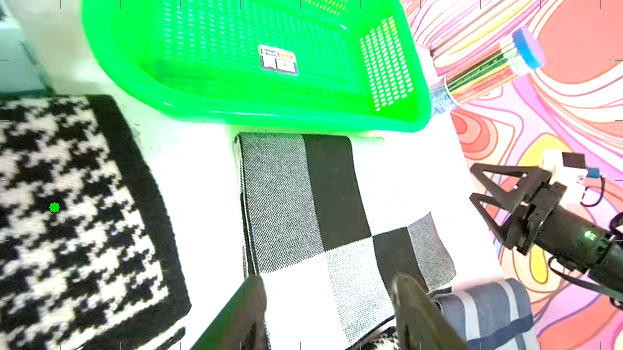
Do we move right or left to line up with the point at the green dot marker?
I'd say left.
